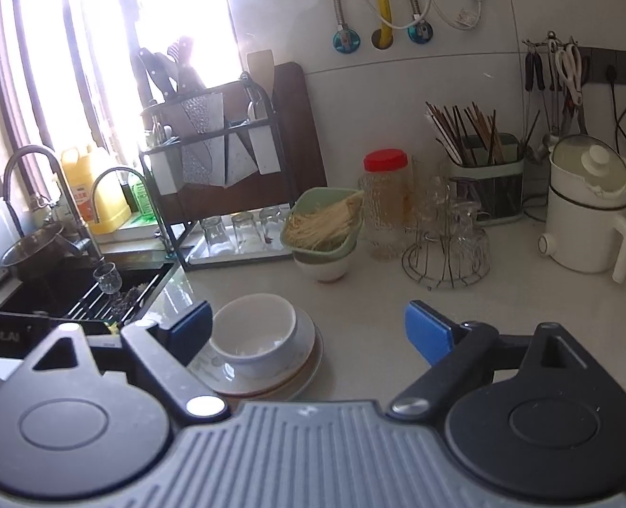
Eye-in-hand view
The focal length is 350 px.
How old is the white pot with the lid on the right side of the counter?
I can't tell how old the pot is from the photo.
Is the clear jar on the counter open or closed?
The clear jar is closed with a lid.
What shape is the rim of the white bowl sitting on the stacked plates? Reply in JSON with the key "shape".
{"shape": "round"}
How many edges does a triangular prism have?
Nine edges
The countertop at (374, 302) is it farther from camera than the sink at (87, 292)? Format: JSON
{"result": false}
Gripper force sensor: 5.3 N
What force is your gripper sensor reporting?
My gripper force sensor is reporting 5.3 N.
